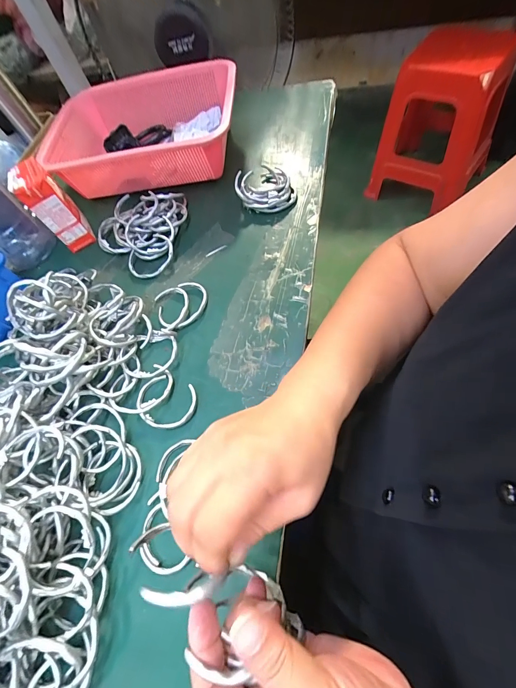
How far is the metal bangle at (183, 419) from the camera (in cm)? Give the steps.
Edges: (137, 403), (197, 403)
Real span: about 6.3 cm
Span in pixels = 197 - 137 = 60 px
Focal length: about 320 px
Distance = focal length * real span / span in pixels = 320 * 6.3 / 60 = 33.6 cm
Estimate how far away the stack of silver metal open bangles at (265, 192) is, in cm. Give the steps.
Edges: (235, 191), (295, 191)
Real span: about 8.6 cm
Span in pixels = 295 - 235 = 60 px
Distance = focal length * real span / span in pixels = 320 * 8.6 / 60 = 45.9 cm
